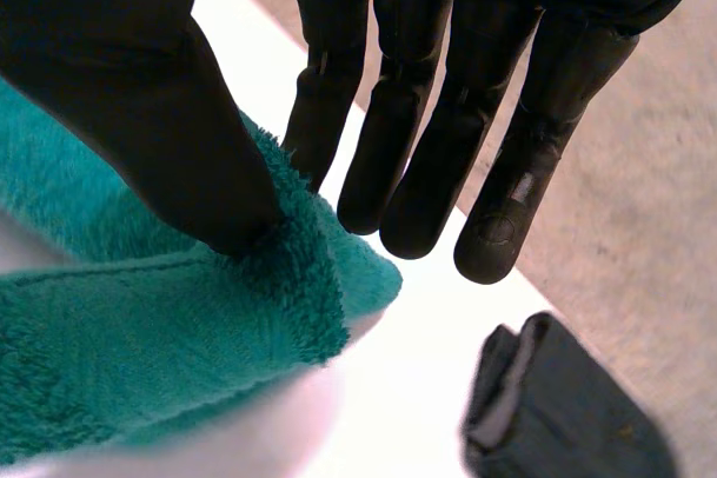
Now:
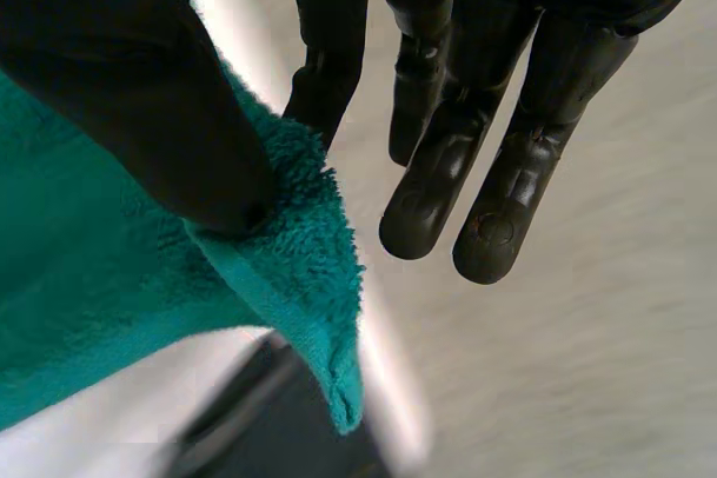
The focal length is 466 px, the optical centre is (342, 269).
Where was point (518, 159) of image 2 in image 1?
on the gripper
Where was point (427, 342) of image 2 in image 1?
[612, 330]
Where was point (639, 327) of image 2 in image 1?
out of view
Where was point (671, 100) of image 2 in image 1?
out of view
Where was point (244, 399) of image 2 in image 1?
[498, 387]
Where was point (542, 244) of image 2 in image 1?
[694, 197]
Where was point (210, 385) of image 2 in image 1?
[459, 390]
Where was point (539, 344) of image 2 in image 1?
out of view
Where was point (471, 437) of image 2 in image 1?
[699, 414]
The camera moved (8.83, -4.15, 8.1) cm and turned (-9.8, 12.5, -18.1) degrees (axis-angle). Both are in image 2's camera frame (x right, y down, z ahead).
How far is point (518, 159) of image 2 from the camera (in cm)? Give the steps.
Match in image 1: it moves with the camera, so can't triangulate
Depth ≈ 11.7 cm
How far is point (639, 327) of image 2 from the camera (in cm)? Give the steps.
Match in image 1: out of view, so can't triangulate
Depth ≈ 54.7 cm
